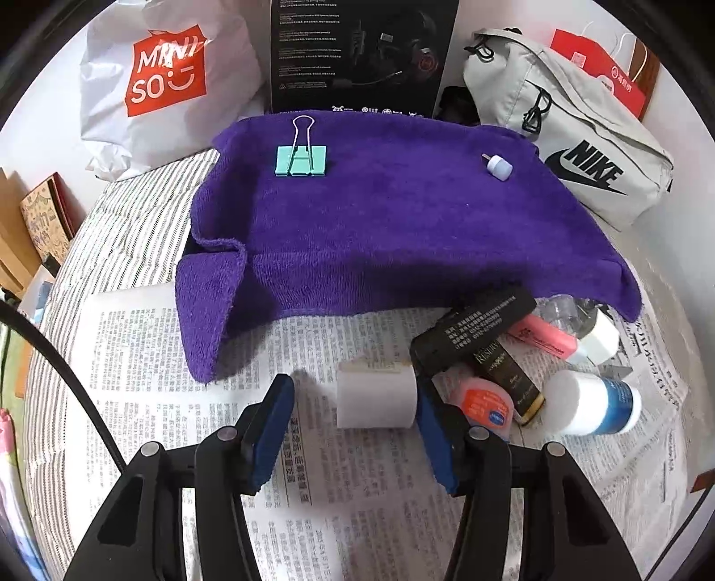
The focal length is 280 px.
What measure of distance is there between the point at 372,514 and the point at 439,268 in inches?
4.64

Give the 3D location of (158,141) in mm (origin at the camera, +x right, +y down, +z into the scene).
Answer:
(-203, -176, 193)

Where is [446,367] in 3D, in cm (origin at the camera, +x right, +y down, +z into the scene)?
(4.3, 2.6, 11.9)

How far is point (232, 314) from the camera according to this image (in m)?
0.118

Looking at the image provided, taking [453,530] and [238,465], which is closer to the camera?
[238,465]

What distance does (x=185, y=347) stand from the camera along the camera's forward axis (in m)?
0.109

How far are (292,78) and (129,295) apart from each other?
28.1cm

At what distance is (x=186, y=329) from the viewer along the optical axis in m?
0.108

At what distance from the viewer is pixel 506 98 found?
0.222 meters

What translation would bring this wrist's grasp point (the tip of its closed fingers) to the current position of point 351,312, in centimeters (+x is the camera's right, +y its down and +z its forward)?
(0.0, -3.3, 1.4)

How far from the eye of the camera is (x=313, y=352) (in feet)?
0.443

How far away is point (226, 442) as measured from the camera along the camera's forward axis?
0.229ft

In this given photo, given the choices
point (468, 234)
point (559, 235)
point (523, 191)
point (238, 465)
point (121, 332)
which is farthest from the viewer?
point (523, 191)

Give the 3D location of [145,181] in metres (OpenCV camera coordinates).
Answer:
(-0.228, -0.142, 0.213)

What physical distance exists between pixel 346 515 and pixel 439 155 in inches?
12.21

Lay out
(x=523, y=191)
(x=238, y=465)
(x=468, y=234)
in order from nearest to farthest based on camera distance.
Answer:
(x=238, y=465) < (x=468, y=234) < (x=523, y=191)

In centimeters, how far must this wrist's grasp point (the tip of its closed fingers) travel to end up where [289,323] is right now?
4.4

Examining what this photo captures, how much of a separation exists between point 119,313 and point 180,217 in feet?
0.312

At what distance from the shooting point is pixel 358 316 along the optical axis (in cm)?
14.7

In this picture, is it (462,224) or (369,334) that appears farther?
(462,224)

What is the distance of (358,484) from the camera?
0.103m

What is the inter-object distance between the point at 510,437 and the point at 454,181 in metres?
0.217

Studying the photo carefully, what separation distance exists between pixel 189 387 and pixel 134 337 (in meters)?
0.052

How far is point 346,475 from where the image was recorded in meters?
0.105

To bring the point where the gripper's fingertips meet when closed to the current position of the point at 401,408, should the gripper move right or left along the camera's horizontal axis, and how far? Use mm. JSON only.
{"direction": "right", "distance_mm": 19}

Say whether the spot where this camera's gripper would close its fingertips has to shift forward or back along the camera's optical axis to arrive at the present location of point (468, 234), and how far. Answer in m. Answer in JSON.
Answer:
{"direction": "forward", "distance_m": 0.054}

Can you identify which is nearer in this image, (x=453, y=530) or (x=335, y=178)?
(x=453, y=530)
